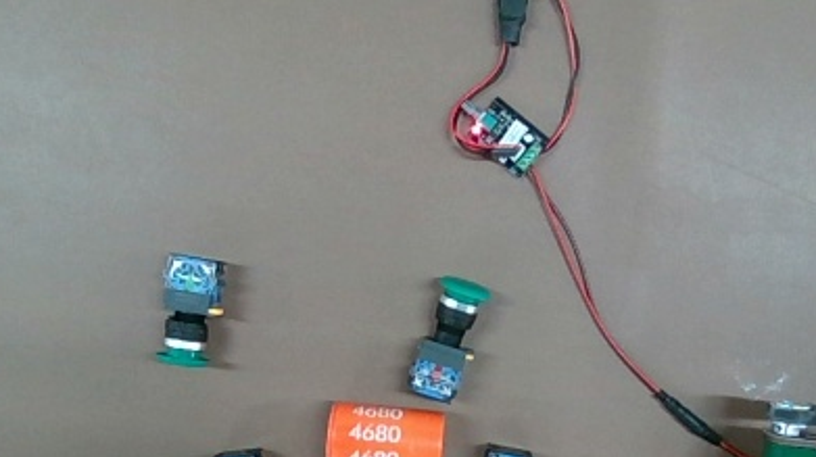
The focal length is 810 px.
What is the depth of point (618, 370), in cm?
60.1
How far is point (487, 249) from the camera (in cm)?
59.0
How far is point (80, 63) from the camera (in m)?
0.57
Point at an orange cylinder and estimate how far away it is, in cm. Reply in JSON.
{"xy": [372, 437], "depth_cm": 56.4}
